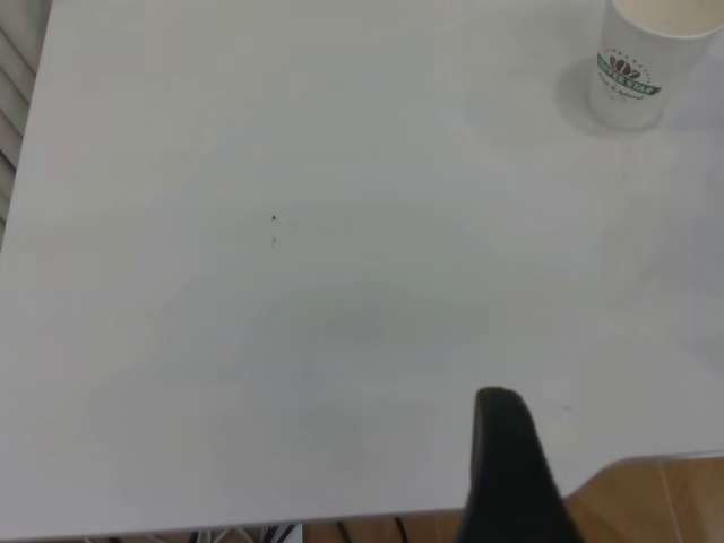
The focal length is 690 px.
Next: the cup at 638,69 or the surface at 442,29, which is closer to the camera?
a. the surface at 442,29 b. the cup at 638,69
b

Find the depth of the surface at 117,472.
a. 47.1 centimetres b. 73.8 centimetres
a

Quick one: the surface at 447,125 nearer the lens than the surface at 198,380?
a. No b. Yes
a

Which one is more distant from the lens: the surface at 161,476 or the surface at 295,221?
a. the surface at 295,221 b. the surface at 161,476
a

